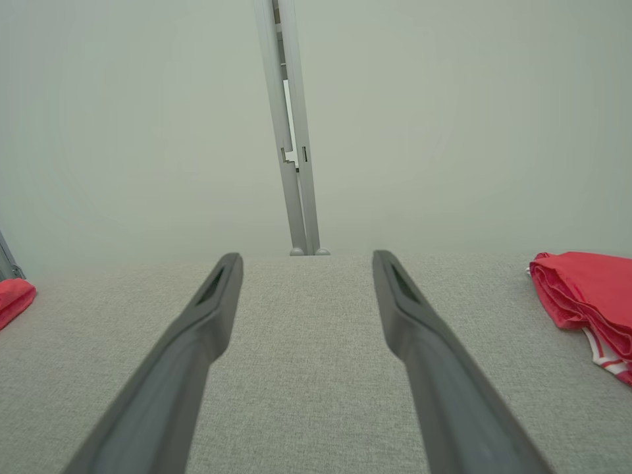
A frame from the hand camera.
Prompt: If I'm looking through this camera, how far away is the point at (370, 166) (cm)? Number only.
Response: 75.6

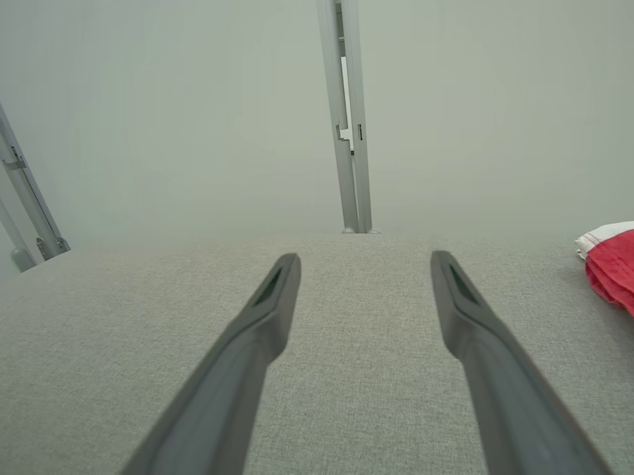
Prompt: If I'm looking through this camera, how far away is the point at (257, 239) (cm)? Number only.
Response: 54.4

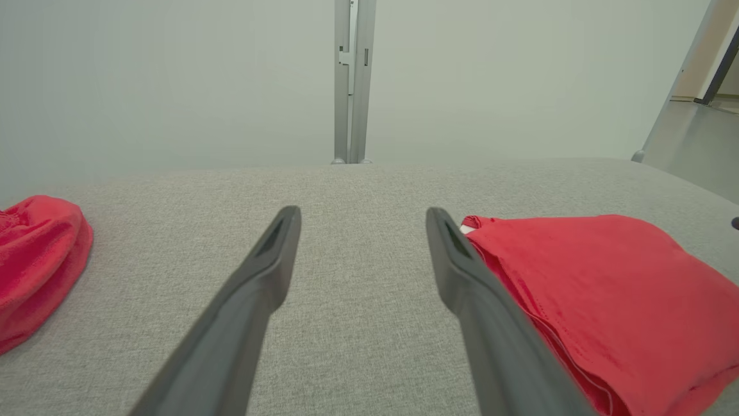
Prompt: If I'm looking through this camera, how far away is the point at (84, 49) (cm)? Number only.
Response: 55.3

